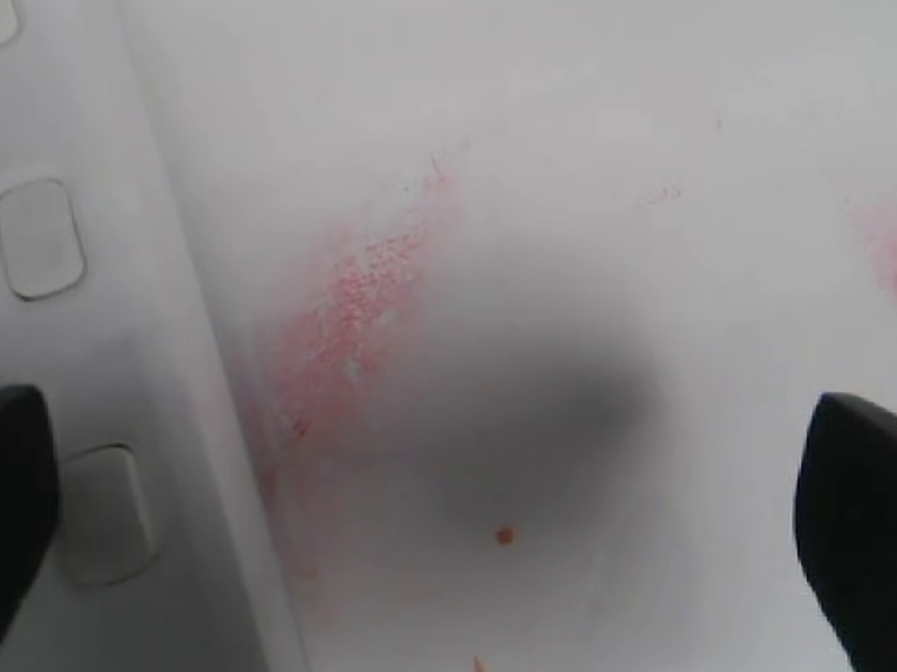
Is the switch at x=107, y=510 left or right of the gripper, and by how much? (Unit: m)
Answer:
0.043 meters left
